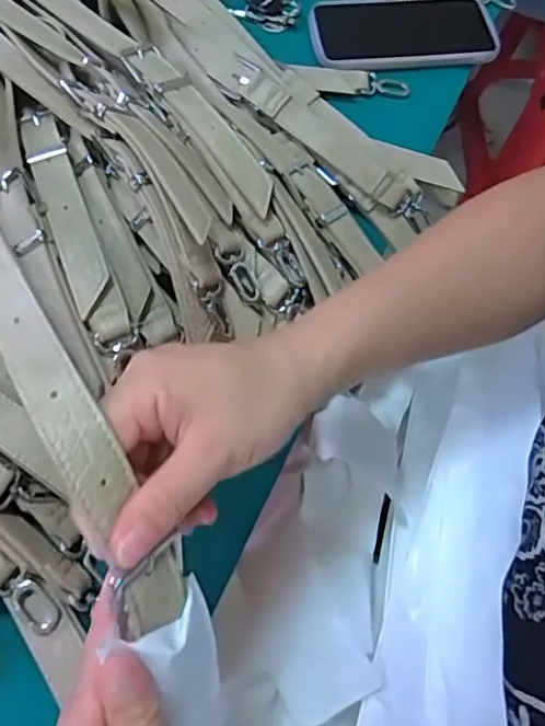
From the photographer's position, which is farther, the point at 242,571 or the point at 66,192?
the point at 242,571

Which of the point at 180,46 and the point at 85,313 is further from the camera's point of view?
the point at 180,46

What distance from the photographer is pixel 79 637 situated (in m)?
0.37

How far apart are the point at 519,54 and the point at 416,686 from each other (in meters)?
1.35

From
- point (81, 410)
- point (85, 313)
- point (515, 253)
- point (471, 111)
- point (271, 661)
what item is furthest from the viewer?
point (471, 111)

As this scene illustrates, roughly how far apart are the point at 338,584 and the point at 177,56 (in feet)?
1.37

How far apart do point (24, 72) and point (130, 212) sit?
5.33 inches

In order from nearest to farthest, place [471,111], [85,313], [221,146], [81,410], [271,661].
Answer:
[81,410] < [85,313] < [221,146] < [271,661] < [471,111]

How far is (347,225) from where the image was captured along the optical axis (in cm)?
43.3

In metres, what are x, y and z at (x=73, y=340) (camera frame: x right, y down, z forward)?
(-0.116, -0.016, 0.360)

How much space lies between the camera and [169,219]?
364 millimetres

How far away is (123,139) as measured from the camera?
1.220 feet

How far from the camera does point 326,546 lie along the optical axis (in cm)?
46.9

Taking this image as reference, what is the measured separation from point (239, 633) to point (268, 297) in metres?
0.23

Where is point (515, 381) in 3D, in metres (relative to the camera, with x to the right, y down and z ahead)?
(0.185, 0.010, 0.475)

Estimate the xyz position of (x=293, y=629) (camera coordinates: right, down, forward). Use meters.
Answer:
(0.014, 0.172, 0.450)

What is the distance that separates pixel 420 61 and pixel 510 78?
41.20 inches

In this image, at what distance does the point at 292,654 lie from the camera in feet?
1.46

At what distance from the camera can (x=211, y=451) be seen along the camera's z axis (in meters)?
0.26

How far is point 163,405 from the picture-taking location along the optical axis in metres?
0.26

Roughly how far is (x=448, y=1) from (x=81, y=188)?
0.41 metres

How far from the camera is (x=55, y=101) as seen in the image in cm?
39.2

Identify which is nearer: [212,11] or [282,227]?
[282,227]
